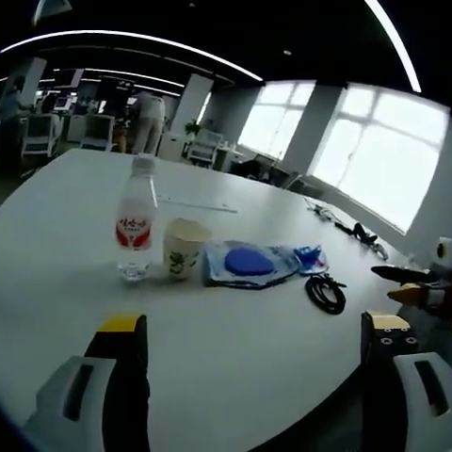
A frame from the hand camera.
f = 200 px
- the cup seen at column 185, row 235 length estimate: 9.0 cm
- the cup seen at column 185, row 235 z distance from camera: 27.1 cm
